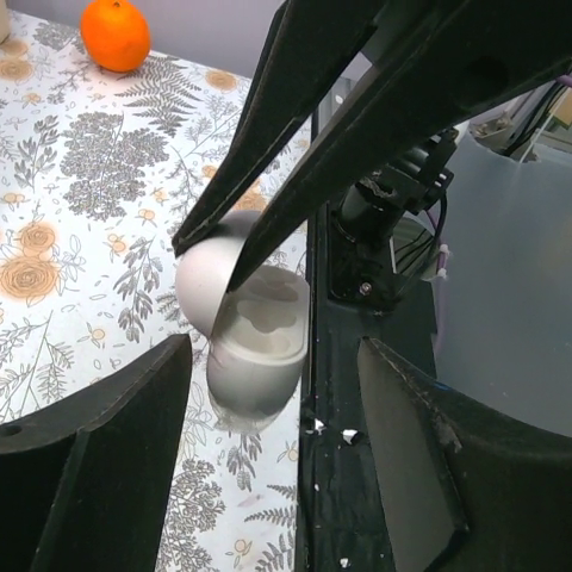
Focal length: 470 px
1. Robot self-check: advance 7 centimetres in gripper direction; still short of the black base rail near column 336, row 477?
No.
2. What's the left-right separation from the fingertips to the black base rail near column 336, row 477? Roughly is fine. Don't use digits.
Right five centimetres.
